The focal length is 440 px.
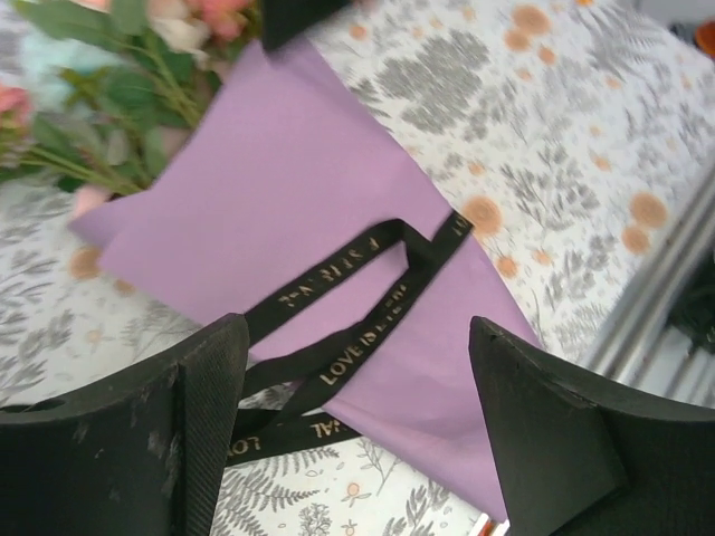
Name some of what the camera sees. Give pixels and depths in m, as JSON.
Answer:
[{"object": "ribbon", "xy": [370, 324], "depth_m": 0.332}]

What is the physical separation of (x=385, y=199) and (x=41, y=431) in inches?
13.15

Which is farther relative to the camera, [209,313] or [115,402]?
[209,313]

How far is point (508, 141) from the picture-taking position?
1.495 ft

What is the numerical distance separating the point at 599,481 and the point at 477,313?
11.24 inches

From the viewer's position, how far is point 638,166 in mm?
462

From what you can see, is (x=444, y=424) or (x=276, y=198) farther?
(x=276, y=198)

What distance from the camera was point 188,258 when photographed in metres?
0.33

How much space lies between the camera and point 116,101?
0.36 metres

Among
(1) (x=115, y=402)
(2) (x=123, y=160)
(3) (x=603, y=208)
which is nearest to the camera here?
(1) (x=115, y=402)

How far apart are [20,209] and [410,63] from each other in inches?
15.94

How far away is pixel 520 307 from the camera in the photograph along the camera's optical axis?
394 mm

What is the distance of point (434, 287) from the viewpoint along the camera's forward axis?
349 millimetres

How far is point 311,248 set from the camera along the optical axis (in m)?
0.35

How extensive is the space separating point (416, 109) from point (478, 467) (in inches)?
13.48

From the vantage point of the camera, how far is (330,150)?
1.228ft

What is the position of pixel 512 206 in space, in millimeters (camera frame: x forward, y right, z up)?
(429, 156, 62)

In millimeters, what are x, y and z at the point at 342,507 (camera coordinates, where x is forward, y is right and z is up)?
(324, -8, -178)
